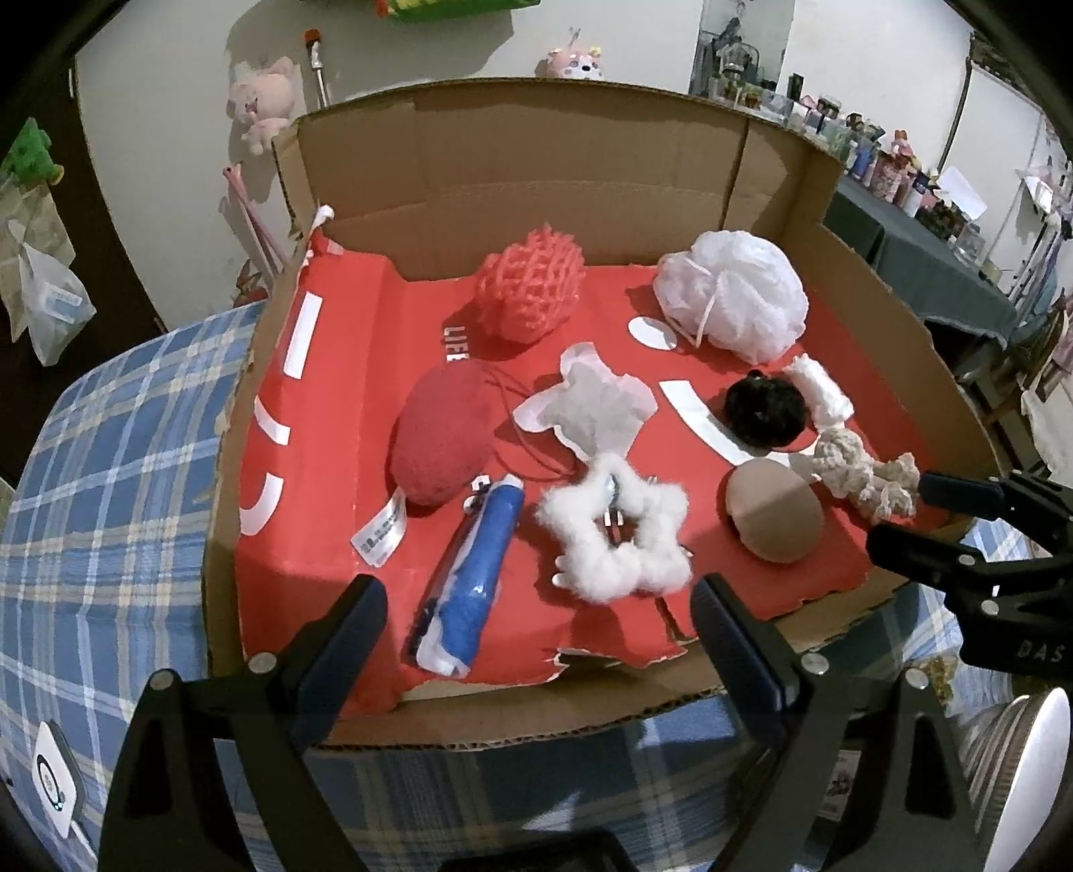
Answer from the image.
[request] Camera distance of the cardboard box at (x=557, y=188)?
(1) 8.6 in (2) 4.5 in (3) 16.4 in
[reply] 1
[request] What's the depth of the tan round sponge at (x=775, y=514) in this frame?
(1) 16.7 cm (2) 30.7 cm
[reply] 1
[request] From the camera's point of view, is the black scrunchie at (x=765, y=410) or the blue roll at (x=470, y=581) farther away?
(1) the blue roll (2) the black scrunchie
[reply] 2
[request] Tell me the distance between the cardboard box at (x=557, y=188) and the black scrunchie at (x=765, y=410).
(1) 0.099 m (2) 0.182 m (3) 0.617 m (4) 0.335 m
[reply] 2
